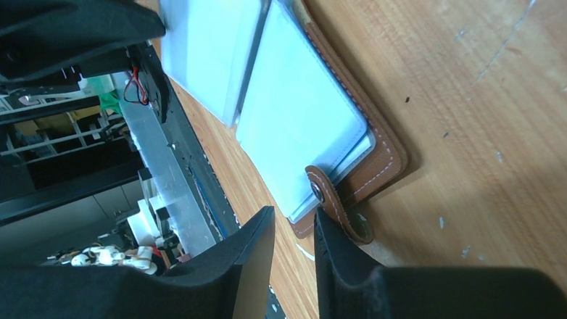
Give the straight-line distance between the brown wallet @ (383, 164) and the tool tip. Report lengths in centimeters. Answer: About 6.2 cm.
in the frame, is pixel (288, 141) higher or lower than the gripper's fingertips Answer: Higher.
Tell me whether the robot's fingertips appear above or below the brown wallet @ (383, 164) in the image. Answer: Below.
